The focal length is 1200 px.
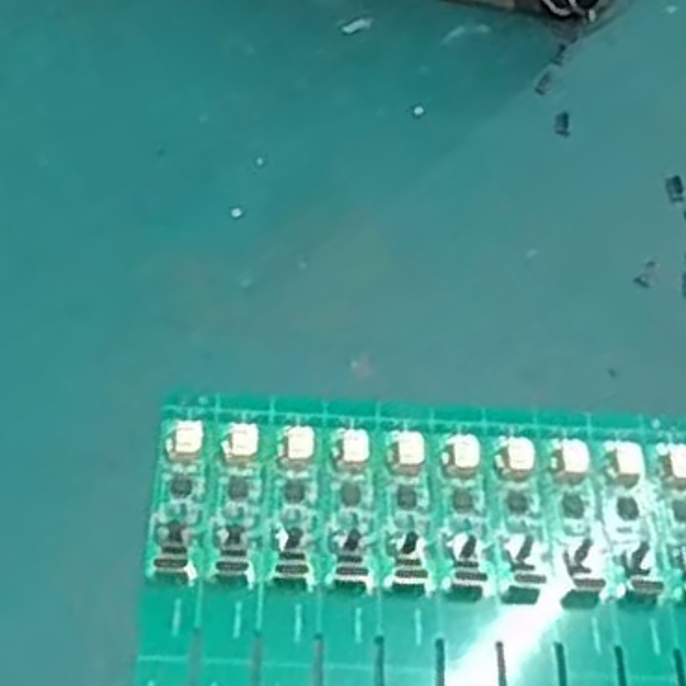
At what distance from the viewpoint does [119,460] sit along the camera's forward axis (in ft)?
1.015

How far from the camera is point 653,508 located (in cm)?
31.1

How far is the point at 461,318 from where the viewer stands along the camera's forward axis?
0.344 metres

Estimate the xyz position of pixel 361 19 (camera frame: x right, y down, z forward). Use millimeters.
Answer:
(6, -111, 399)

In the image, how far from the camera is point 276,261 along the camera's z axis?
1.129 ft

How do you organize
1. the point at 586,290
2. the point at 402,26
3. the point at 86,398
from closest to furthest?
the point at 86,398
the point at 586,290
the point at 402,26

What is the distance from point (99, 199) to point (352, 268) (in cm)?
7.7

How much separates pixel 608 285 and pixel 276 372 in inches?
4.11

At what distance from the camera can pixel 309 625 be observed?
0.957 ft

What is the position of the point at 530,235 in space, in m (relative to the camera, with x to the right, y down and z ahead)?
(0.057, -0.033, 0.362)

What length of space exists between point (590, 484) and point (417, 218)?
0.314ft

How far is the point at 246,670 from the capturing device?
0.936 feet

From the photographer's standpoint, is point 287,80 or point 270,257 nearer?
point 270,257

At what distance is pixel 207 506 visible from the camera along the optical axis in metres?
0.304

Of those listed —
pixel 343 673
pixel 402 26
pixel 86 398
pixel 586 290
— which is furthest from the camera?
pixel 402 26

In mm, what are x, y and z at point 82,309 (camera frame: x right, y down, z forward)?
(-72, -10, 331)

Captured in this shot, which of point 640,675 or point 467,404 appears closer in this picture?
point 640,675

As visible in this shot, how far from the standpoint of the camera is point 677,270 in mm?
359

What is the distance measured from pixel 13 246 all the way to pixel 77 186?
0.026 m

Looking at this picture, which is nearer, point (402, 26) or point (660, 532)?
point (660, 532)

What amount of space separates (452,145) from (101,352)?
13.0 cm

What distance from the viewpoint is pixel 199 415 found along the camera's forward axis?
1.043 ft

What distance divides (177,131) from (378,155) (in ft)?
0.206
